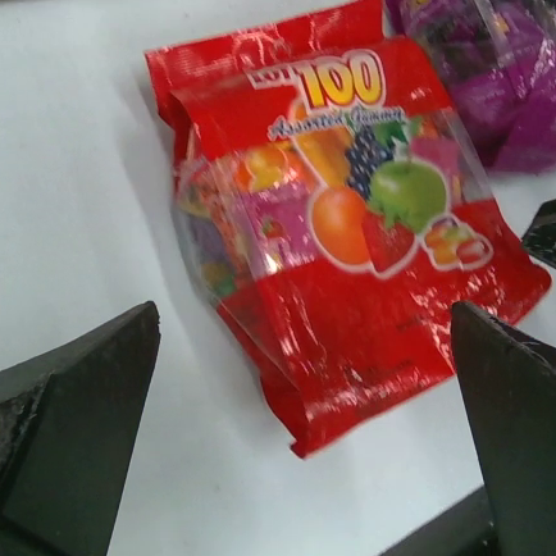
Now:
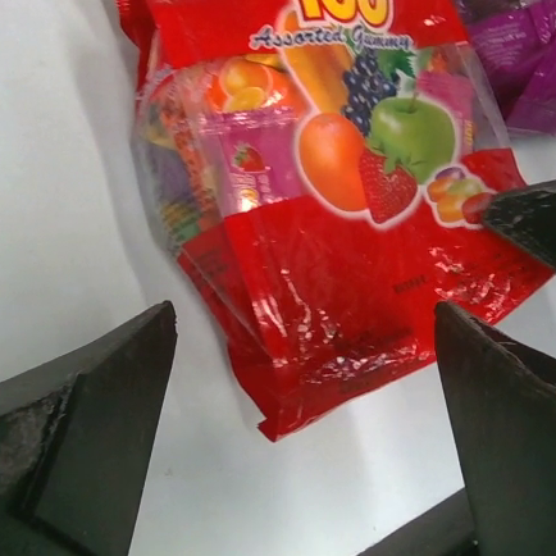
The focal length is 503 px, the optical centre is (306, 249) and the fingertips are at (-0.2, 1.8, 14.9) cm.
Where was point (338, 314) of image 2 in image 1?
[350, 352]
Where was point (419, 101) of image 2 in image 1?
[413, 163]
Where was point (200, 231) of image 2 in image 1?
[236, 289]
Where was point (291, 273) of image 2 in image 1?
[310, 321]
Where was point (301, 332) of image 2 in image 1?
[320, 369]
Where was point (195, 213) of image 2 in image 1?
[231, 274]
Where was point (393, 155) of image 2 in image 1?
[392, 213]
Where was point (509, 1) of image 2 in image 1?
[488, 63]
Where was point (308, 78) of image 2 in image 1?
[316, 158]
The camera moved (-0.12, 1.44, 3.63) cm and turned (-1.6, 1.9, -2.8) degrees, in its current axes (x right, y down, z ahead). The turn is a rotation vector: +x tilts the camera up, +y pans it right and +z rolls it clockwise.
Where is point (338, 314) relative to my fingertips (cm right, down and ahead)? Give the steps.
In image 1: (350, 352)
Lens distortion: small
Without the rotation = (350, 352) rotated by (1.6, -1.9, 2.8) degrees = (328, 339)
Shift in y = 339 - 314 = 25 px
Pixels from centre = 339 - 249 = 90 px
Depth = (focal length * move down - pixels from centre * move ahead) / shift = (503 * 1.44 - 90 * 3.63) / 25 = (724.32 - 326.7) / 25 = 397.62 / 25 = 15.9 cm
Right of the camera = (x - centre x) * depth / focal length = (338 - 306) * 15.9 / 503 = 1.0 cm
Down from the camera = (y - centre y) * depth / focal length = (314 - 249) * 15.9 / 503 = 2.1 cm
Offset = (right, down, depth) - fingertips = (1.0, 2.1, 15.9) - (-0.2, 1.8, 14.9) = (1.2, 0.3, 1.0) cm
Between the fingers? yes
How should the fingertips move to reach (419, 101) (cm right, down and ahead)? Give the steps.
In image 1: (413, 163)
Lens distortion: small
Without the rotation = (413, 163) rotated by (1.6, -1.9, 2.8) degrees = (401, 154)
Shift in y = 154 - 101 = 53 px
Pixels from centre = 154 - 249 = -95 px
Depth = (focal length * move down - pixels from centre * move ahead) / shift = (503 * 1.44 - (-95) * 3.63) / 53 = (724.32 - (-344.85)) / 53 = 1069.17 / 53 = 20.2 cm
Right of the camera = (x - centre x) * depth / focal length = (419 - 306) * 20.2 / 503 = 4.5 cm
Down from the camera = (y - centre y) * depth / focal length = (101 - 249) * 20.2 / 503 = -5.9 cm
Offset = (right, down, depth) - fingertips = (4.5, -5.9, 20.2) - (-0.2, 1.8, 14.9) = (4.7, -7.7, 5.3) cm
Between the fingers? no
